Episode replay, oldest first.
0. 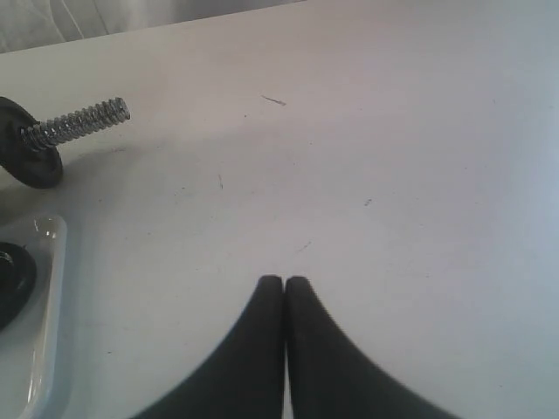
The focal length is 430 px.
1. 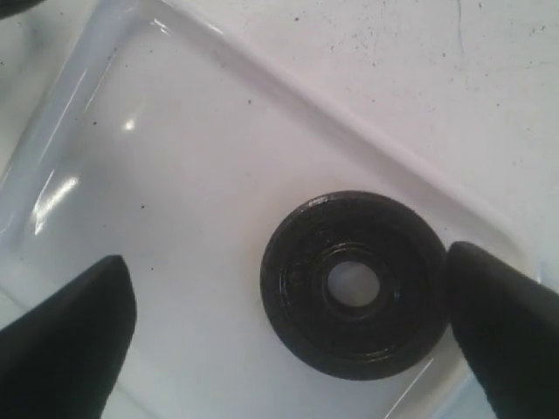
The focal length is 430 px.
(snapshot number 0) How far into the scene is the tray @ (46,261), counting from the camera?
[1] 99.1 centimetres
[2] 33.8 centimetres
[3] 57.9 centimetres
2

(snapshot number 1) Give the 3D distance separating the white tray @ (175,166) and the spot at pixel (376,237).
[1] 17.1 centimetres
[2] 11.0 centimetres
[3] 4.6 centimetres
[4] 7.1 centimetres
2

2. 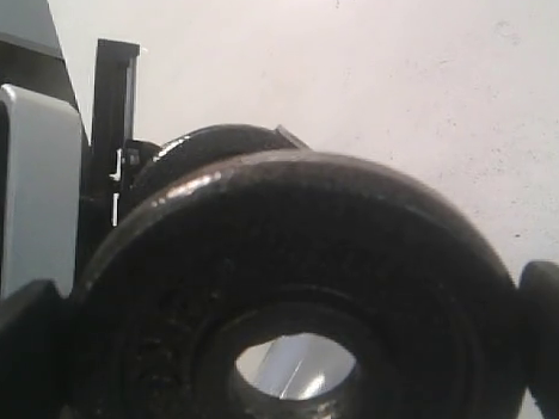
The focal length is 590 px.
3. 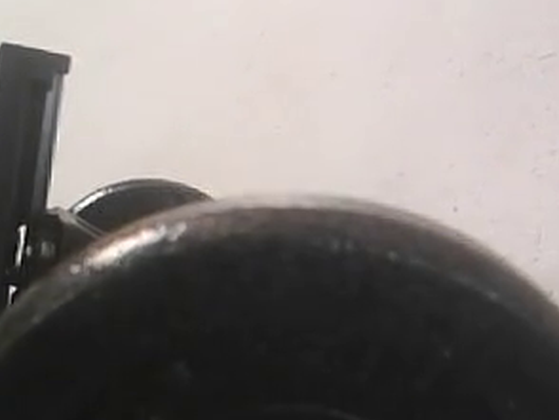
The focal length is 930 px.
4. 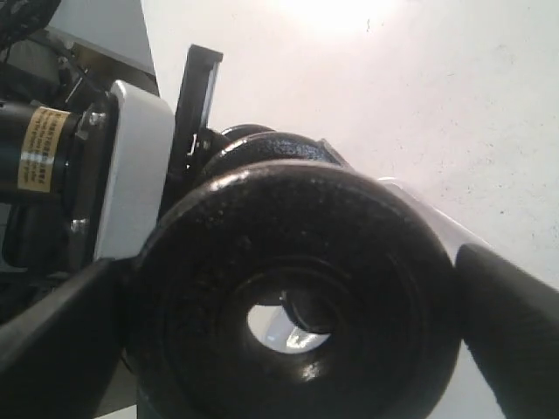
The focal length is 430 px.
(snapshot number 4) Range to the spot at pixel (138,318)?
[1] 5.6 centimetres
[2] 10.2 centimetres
2

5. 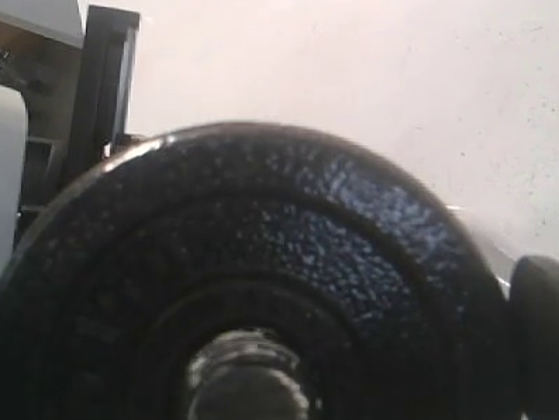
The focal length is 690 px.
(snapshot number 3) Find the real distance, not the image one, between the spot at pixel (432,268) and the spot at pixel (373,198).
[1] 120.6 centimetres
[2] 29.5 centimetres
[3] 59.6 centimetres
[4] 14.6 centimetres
2

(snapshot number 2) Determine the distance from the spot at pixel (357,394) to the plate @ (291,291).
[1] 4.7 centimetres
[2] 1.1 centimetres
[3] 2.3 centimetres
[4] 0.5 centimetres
3

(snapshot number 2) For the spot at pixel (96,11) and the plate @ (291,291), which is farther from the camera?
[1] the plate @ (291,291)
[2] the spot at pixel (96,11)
2

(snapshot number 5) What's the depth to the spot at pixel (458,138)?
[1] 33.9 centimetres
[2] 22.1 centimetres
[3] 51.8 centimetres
1

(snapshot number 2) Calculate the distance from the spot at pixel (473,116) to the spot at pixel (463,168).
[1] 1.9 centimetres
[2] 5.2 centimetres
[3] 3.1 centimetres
3

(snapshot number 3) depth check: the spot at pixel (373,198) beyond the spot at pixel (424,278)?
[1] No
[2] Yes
2

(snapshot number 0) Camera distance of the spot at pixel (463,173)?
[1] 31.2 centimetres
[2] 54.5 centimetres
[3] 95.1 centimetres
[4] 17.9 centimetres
1

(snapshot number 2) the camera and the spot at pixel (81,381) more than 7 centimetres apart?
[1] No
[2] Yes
2

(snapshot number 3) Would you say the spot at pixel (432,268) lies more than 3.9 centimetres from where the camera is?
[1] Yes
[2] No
1

